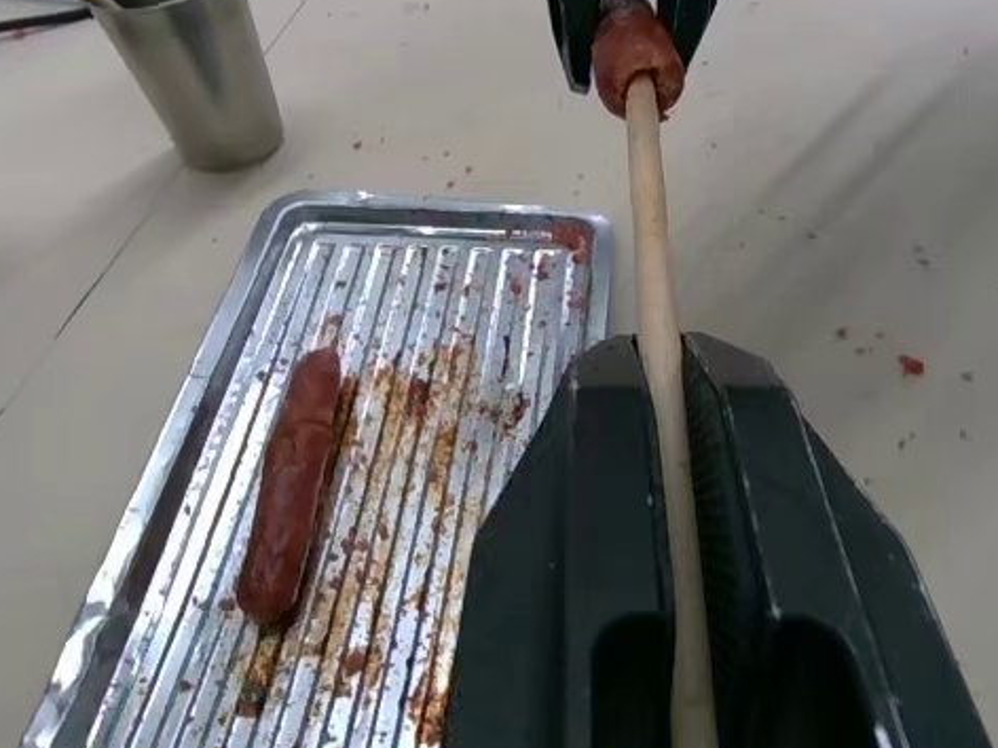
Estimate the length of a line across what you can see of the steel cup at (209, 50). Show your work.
True size ~ 5.2 cm
Opposite edges: (131, 72), (256, 38)
Size in pixels = sqrt((256 - 131)**2 + (72 - 38)**2) = 130 px
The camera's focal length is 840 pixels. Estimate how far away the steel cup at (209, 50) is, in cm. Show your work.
Distance = focal length * true size / size in pixels = 840 * 5.2 / 130 = 33.6 cm
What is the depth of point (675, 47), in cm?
16.7
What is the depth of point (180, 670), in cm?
22.2
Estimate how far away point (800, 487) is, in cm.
6.7
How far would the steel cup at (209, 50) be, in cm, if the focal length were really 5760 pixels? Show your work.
Distance = focal length * true size / size in pixels = 5760 * 5.2 / 130 = 230.4 cm
